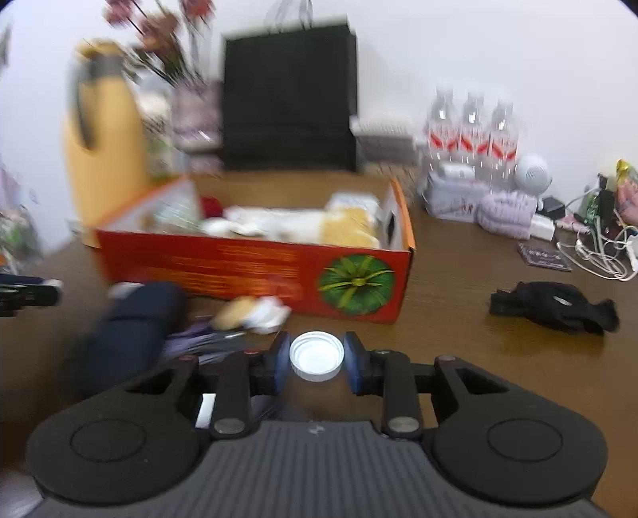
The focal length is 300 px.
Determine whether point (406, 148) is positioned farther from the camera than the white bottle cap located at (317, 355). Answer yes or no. Yes.
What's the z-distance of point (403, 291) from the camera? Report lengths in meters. That's 0.22 m.
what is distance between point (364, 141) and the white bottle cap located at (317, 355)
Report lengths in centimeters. The distance is about 39 cm.
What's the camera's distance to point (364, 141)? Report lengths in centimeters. It's roughly 43 cm from the lens.
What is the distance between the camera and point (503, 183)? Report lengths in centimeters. Estimated at 47 cm.
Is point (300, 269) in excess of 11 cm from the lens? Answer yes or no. Yes.
